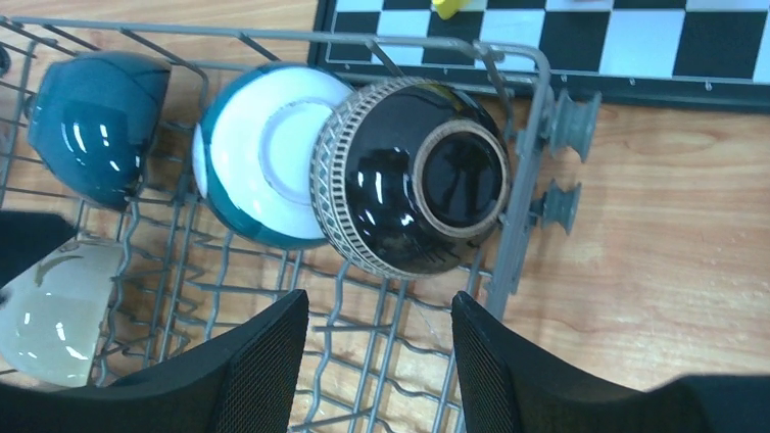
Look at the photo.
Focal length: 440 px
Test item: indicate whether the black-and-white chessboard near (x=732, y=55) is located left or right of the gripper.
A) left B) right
B) right
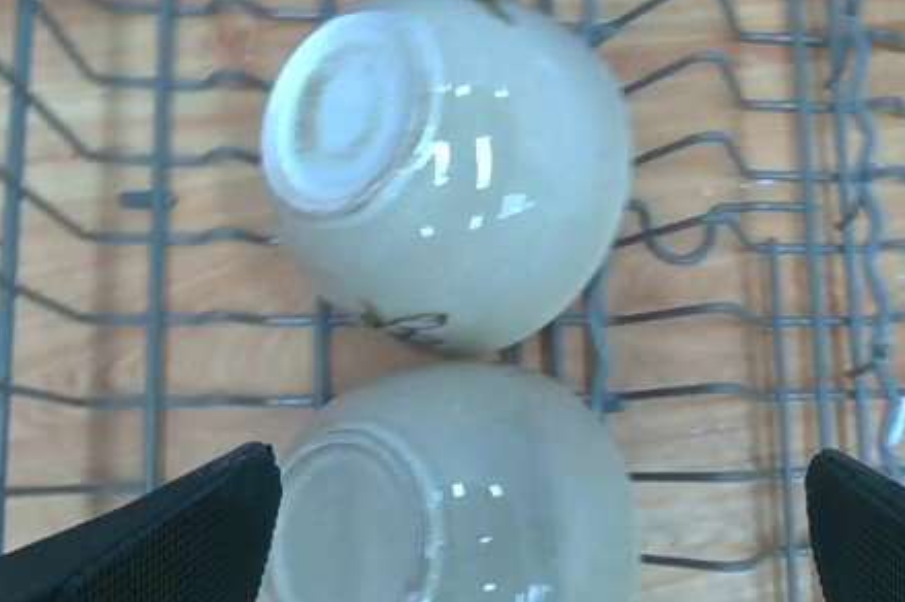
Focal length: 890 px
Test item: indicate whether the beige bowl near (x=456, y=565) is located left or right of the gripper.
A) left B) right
A) left
